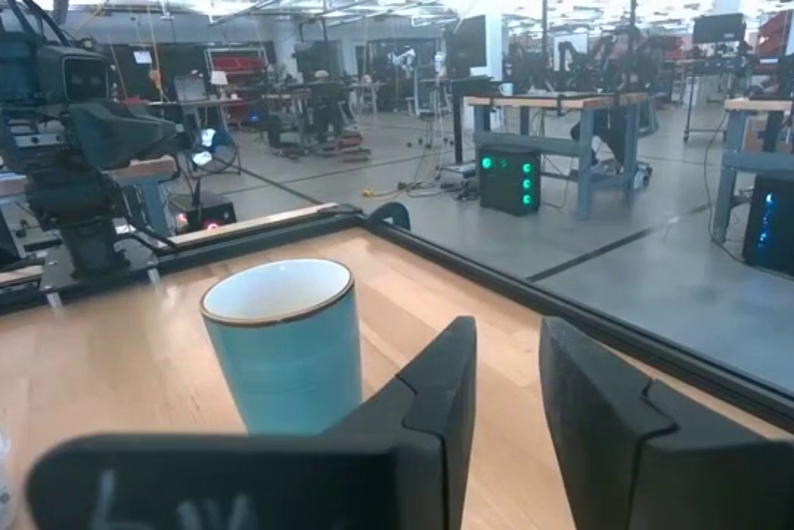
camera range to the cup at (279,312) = 27.0 cm
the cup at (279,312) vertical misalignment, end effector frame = down: 6.4 cm
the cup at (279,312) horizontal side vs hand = left
